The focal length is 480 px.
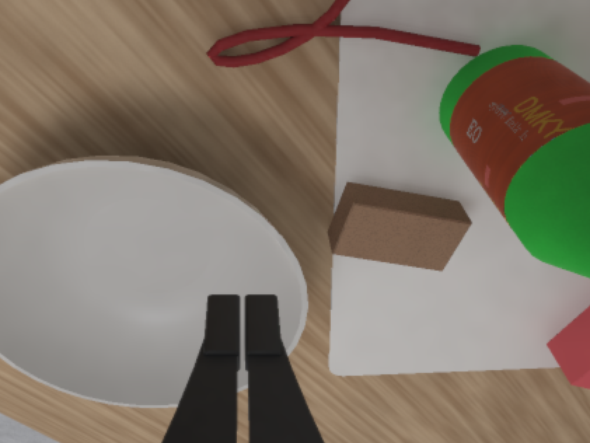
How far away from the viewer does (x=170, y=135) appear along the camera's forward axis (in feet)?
0.758

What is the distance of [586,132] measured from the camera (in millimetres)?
158

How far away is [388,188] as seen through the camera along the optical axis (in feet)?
0.851

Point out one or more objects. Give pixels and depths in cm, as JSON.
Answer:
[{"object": "bottle", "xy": [576, 177], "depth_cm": 15.3}, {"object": "box", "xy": [397, 226], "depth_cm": 24.9}, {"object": "bowl", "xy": [115, 275], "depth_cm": 28.2}]

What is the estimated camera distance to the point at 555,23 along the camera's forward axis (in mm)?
213

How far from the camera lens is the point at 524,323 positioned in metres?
0.337

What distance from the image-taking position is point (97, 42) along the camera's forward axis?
0.200 metres

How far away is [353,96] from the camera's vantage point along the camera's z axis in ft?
0.737

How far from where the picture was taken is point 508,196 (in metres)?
0.175
